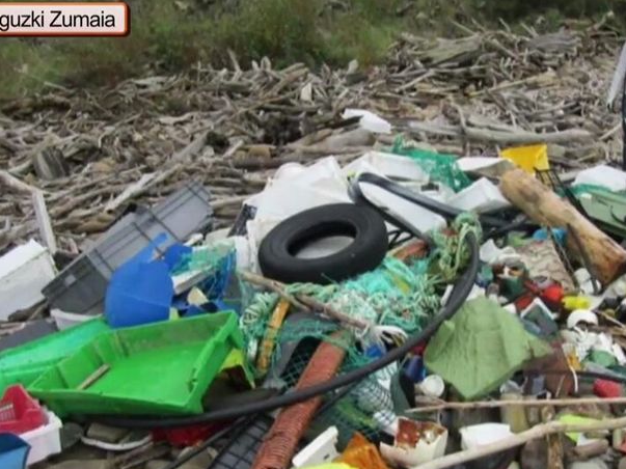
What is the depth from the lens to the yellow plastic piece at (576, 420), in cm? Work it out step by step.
Opposite edges: (556, 420), (597, 420)
Real span across the view ≈ 18.3 cm
Apparent span = 597 - 556 = 41 px
Focal length ≈ 830 px
Distance = focal length * real span / apparent span = 830 * 18.3 / 41 = 370.5 cm
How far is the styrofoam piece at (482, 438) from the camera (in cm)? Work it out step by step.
Opposite edges: (460, 440), (510, 427)
Real span across the view ≈ 22.1 cm
Apparent span = sqrt((510 - 460)^2 + (440 - 427)^2) = 52 px
Distance = focal length * real span / apparent span = 830 * 22.1 / 52 = 352.8 cm
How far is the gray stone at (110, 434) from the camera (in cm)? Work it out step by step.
Opposite edges: (85, 429), (130, 439)
Real span across the view ≈ 20.7 cm
Apparent span = sqrt((130 - 85)^2 + (439 - 429)^2) = 46 px
Distance = focal length * real span / apparent span = 830 * 20.7 / 46 = 373.5 cm
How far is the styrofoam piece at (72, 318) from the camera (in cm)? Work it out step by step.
Opposite edges: (49, 310), (98, 317)
Real span across the view ≈ 27.7 cm
Apparent span = sqrt((98 - 49)^2 + (317 - 310)^2) = 49 px
Distance = focal length * real span / apparent span = 830 * 27.7 / 49 = 469.2 cm
